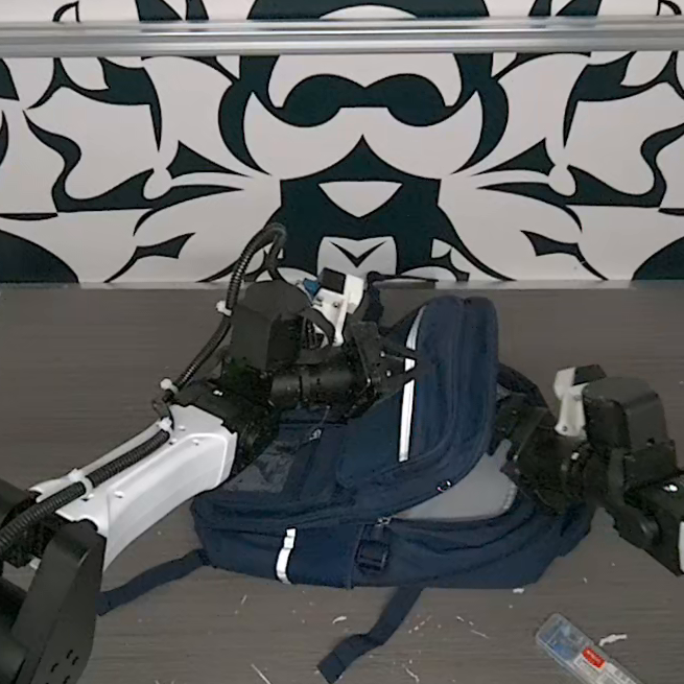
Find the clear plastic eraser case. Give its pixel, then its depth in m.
(558, 635), 0.879 m
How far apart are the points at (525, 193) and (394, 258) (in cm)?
22.2
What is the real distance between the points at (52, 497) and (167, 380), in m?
0.213
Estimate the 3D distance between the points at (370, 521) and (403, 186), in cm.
54.8
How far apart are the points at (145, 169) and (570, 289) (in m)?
0.678
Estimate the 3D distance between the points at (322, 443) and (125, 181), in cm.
50.9
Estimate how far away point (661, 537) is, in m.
0.633
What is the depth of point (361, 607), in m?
0.907
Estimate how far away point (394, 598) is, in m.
0.904
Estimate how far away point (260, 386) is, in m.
0.702
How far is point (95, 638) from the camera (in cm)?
52.4
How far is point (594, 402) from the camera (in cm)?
69.4
